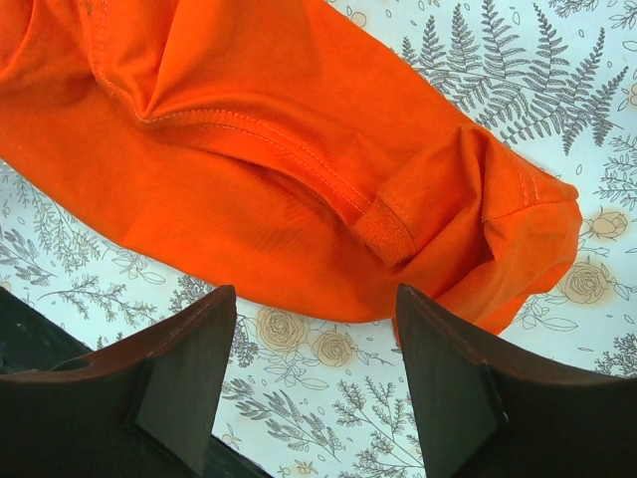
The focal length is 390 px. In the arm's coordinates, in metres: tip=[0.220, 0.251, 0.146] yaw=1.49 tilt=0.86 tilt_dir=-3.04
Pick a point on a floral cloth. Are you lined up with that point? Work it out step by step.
Floral cloth: pixel (542, 72)
Going straight down, the gripper lands at: (349, 270)
Error right in the image ≈ 0.120 m
Error up in the image ≈ 0.125 m
Image right, in the arm's axes = (cos(yaw), sin(yaw)) = (cos(1.49), sin(1.49)) = (0.081, 0.997)
Image up, in the arm's axes = (-sin(yaw), cos(yaw)) = (-0.997, 0.081)
Move = error right * image right + error up * image up = 0.120 * (0.081, 0.997) + 0.125 * (-0.997, 0.081) = (-0.115, 0.130) m
New position = tip + move = (0.220, 0.251) + (-0.115, 0.130) = (0.105, 0.381) m
Distance to move = sqrt((-0.115)^2 + 0.130^2) = 0.174 m
Lined up (within 0.02 m)? 0.174 >= 0.02, so no
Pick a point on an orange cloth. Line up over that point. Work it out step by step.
Orange cloth: pixel (249, 143)
Going straight down, the gripper lands at: (349, 270)
Error right in the image ≈ -0.059 m
Error up in the image ≈ 0.076 m
Image right, in the arm's axes = (cos(yaw), sin(yaw)) = (cos(1.49), sin(1.49)) = (0.081, 0.997)
Image up, in the arm's axes = (-sin(yaw), cos(yaw)) = (-0.997, 0.081)
Move = error right * image right + error up * image up = -0.059 * (0.081, 0.997) + 0.076 * (-0.997, 0.081) = (-0.081, -0.053) m
New position = tip + move = (0.220, 0.251) + (-0.081, -0.053) = (0.139, 0.198) m
Distance to move = sqrt((-0.081)^2 + (-0.053)^2) = 0.097 m
Lined up before moving (within 0.02 m)? 0.097 >= 0.02, so no
